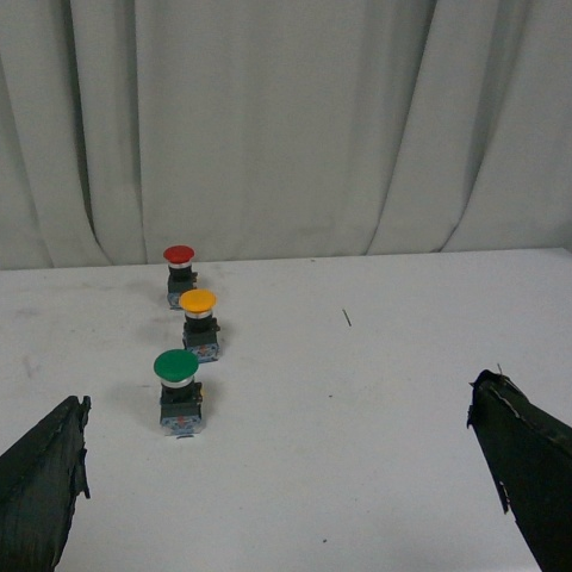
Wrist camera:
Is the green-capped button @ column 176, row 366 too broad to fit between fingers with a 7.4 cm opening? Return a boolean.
False
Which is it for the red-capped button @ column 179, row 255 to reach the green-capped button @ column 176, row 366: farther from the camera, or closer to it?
Closer.
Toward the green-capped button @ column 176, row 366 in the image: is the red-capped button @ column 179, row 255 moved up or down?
Down.
